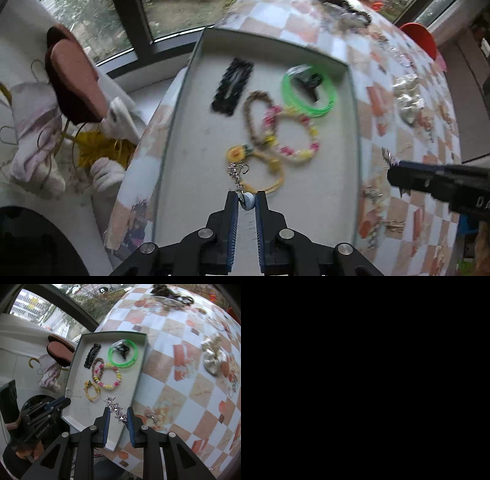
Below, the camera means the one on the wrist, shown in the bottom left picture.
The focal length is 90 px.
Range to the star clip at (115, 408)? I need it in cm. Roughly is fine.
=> Approximately 12 centimetres.
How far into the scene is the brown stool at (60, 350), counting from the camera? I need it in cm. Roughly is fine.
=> Approximately 44 centimetres.
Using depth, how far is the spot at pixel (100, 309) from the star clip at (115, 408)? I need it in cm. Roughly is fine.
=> Approximately 217 centimetres.
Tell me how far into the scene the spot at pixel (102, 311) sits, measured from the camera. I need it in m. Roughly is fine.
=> Approximately 1.41 metres.
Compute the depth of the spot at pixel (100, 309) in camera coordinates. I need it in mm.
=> Approximately 1443 millimetres.
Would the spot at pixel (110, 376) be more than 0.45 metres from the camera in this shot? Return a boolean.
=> False
